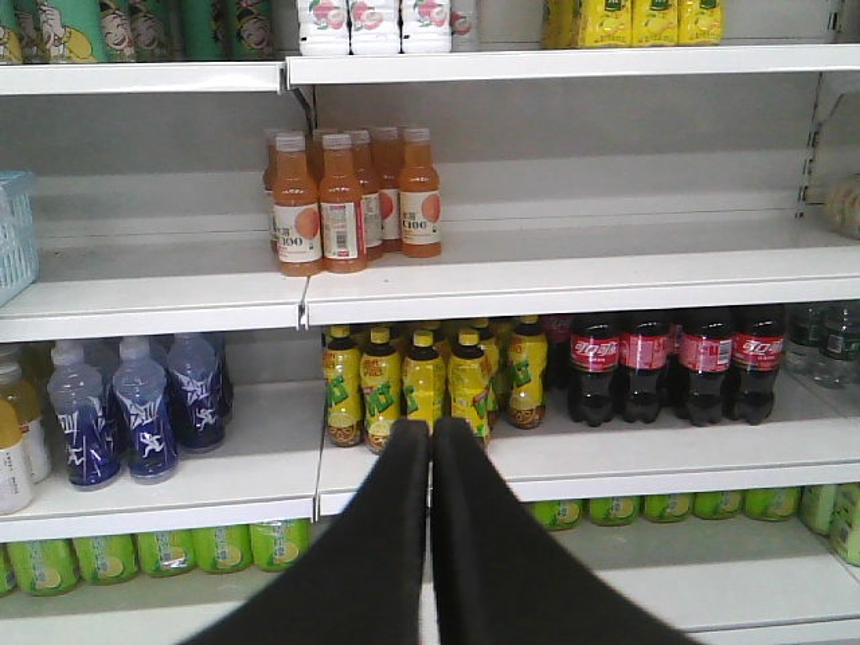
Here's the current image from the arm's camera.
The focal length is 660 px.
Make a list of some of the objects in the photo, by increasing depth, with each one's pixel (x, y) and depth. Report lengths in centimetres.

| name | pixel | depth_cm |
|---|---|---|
| green can | [70, 30] | 76.7 |
| orange sauce bottle | [294, 191] | 93.2 |
| orange sauce bottle | [340, 191] | 94.2 |
| blue bottle | [75, 390] | 94.9 |
| blue bottle | [139, 383] | 96.2 |
| orange sauce bottle | [366, 175] | 99.4 |
| orange sauce bottle | [418, 179] | 101.7 |
| dark cola bottle | [759, 331] | 106.8 |
| dark cola bottle | [594, 344] | 107.3 |
| green can | [40, 567] | 111.2 |
| green can | [101, 559] | 113.4 |
| green can | [161, 554] | 114.9 |
| green can | [277, 544] | 115.6 |
| green can | [218, 550] | 115.7 |
| green can | [555, 515] | 124.4 |
| green can | [771, 504] | 124.6 |
| green can | [724, 504] | 125.6 |

